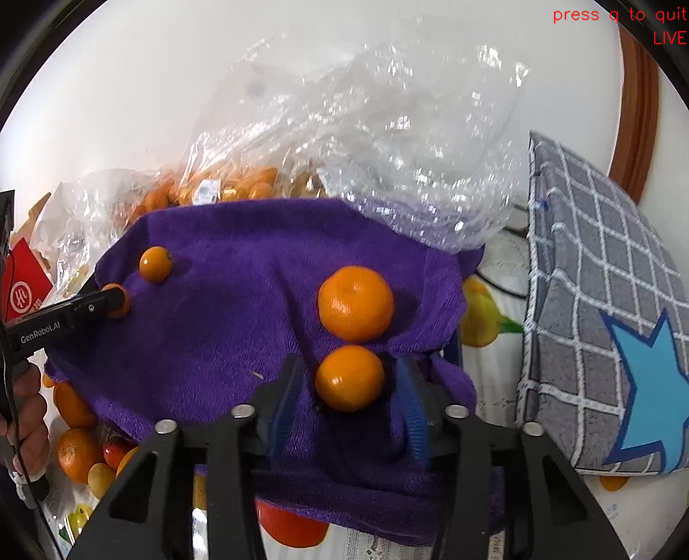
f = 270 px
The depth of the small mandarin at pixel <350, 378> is 11 centimeters.
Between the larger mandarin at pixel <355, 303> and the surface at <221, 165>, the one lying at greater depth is the surface at <221, 165>.
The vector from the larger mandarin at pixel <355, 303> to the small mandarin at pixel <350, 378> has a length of 4 centimeters.
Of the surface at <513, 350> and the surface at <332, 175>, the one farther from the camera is the surface at <332, 175>.
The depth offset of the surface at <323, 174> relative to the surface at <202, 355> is 9 centimeters.
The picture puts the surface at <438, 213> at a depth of 18 centimeters.
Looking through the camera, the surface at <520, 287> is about 18 centimeters away.
